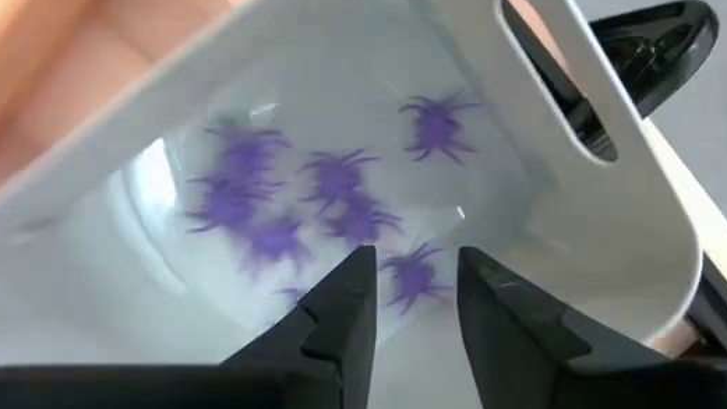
The photo places the point at [726, 166] at a depth of 1.140 metres.
Given the point at [212, 281] and the point at [570, 352], the farther one from the lens is the point at [212, 281].
The estimated depth of the point at [251, 126] from the camera is 0.174 metres.
The point at [570, 352] lies at a distance from the point at [681, 4] of about 0.175 metres.
Measured from the camera, the point at [145, 145] is 0.172 metres away.
The distance between the lens and the point at [120, 50] is 0.169 metres.
The actual distance between the point at [726, 166] and the point at [145, 145] is close to 1.421 metres.
